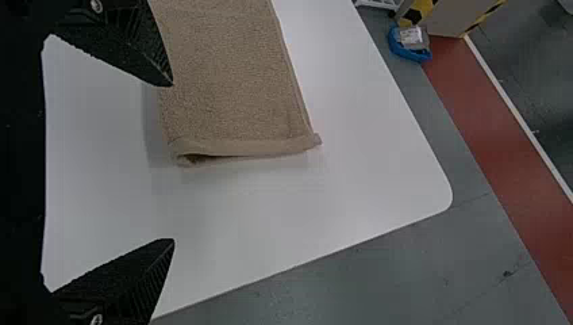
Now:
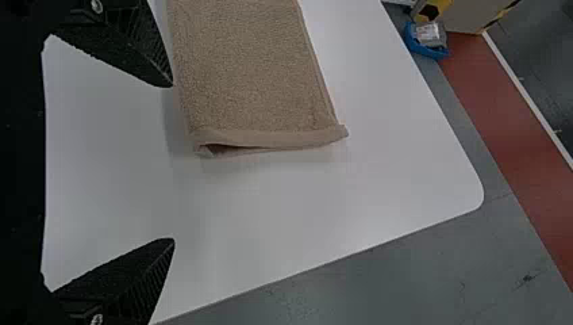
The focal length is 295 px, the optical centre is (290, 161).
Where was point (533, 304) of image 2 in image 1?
[511, 298]
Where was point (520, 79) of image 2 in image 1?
[500, 81]
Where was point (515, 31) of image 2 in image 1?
[495, 35]
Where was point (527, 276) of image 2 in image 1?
[506, 272]
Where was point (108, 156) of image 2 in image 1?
[89, 167]
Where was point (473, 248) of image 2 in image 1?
[456, 246]
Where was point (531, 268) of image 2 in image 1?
[510, 264]
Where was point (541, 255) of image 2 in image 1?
[519, 251]
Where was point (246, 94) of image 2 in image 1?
[224, 104]
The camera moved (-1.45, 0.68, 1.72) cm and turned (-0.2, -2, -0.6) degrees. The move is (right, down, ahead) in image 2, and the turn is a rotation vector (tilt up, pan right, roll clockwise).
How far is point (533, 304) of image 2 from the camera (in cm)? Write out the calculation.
Match in image 1: (511, 298)
Lens distortion: small
Corrected for the turn = (511, 298) rotated by (0.2, 2, 0.6) degrees = (526, 303)
Parallax in x = 526 - 533 = -7 px, too small to triangulate
Estimated depth ~ 144.8 cm
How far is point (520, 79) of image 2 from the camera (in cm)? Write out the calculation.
Match in image 1: (500, 81)
Lens distortion: small
Corrected for the turn = (500, 81) rotated by (0.2, 2, 0.6) degrees = (517, 80)
Parallax in x = 517 - 520 = -3 px, too small to triangulate
Estimated depth ~ 249.9 cm
